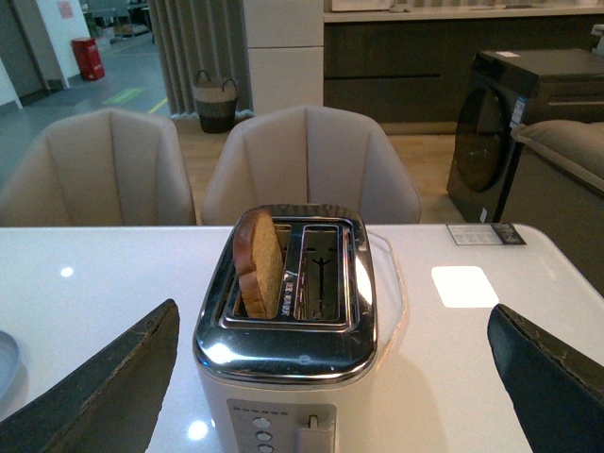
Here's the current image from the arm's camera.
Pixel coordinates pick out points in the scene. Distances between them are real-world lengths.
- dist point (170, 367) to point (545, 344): 8.8 cm
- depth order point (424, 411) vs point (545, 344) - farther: point (424, 411)
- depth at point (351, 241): 41.2 cm
